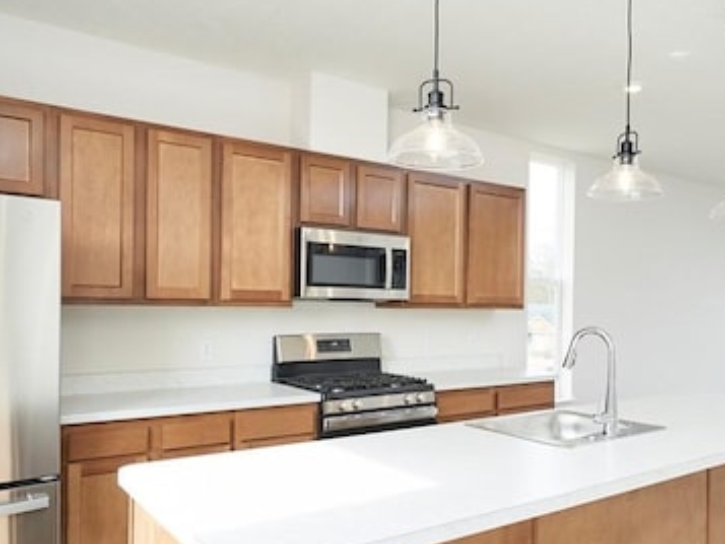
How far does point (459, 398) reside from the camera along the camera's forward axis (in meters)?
3.92

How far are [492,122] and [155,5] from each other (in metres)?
2.44

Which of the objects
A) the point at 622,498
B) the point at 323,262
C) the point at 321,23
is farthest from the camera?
the point at 323,262

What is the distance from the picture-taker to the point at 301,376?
3.94 meters

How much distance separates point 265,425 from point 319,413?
0.29 metres

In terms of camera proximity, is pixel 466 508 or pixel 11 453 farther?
pixel 11 453

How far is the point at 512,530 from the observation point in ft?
5.98

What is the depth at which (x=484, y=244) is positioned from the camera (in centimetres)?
446

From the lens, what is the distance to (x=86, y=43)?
3531 mm

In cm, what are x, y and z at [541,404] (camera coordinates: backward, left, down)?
(-435, -124, 92)

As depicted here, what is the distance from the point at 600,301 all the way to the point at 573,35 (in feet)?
10.1

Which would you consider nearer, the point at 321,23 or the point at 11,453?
the point at 11,453

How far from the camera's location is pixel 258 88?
4.02m

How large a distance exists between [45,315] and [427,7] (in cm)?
204

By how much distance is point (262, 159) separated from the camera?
361cm

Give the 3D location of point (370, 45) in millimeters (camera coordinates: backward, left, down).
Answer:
(-3409, -55, -1158)

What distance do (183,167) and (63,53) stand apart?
0.82m

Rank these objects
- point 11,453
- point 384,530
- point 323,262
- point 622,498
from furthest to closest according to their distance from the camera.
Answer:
point 323,262 → point 11,453 → point 622,498 → point 384,530

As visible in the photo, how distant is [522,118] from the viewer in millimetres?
4555

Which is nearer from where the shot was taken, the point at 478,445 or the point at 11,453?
the point at 478,445

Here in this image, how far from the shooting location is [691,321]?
6486 mm

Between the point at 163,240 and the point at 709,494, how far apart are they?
2725 millimetres

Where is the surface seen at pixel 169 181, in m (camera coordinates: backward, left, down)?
(-3.35, 0.94, -0.44)
